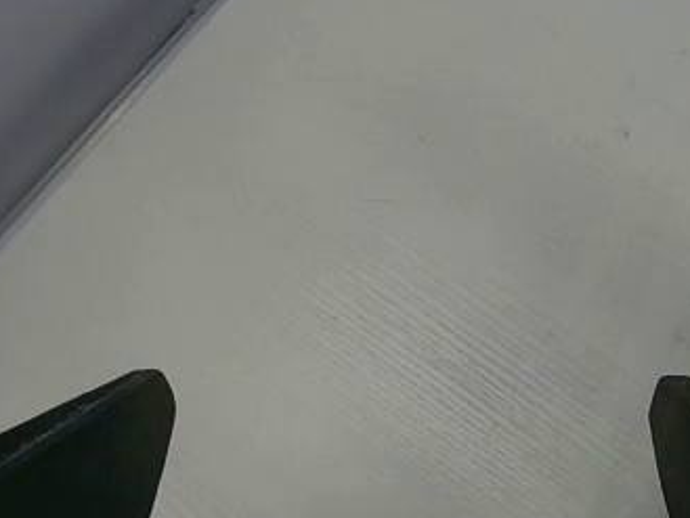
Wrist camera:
### What's the depth of pixel column 512, row 191 in this frame?
About 14.9in.

### What is the distance between the camera and pixel column 45, row 244?
About 15.2in.

### How far is pixel column 512, row 191 from pixel column 210, row 57?
About 6.2in.

### Assess if pixel column 181, row 9 is at a larger distance from the camera than pixel column 1, row 397.
Yes.

### What's the camera depth reading for pixel column 147, row 235?
About 15.1in.

### Report the point-to-point distance between pixel column 181, row 9 and pixel column 45, row 244.
About 5.3in.

### Camera distance of pixel column 210, row 57?
About 16.0in.

